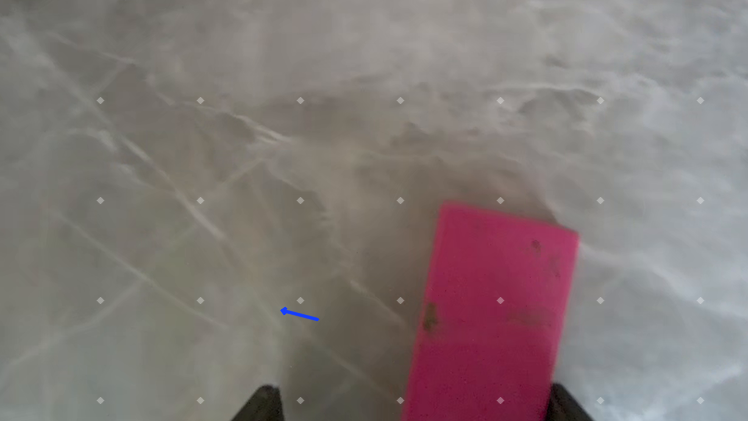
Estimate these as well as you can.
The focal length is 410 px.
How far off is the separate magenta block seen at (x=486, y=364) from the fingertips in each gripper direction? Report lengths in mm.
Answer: right: 16 millimetres, up: 19 millimetres, back: 3 millimetres
